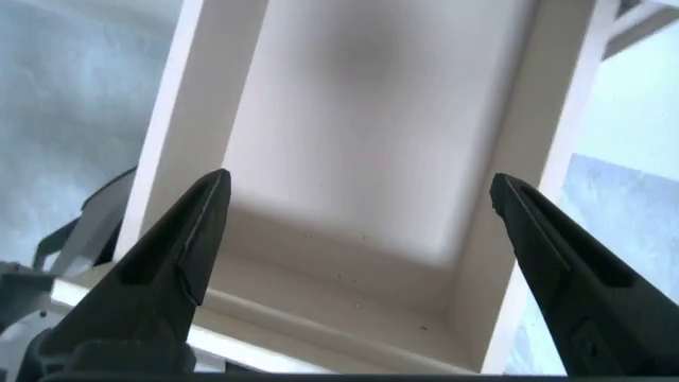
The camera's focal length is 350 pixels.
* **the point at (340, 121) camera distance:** 41.0 cm
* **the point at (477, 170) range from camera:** 39.5 cm
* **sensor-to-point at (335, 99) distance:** 40.8 cm
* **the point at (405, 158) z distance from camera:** 40.5 cm
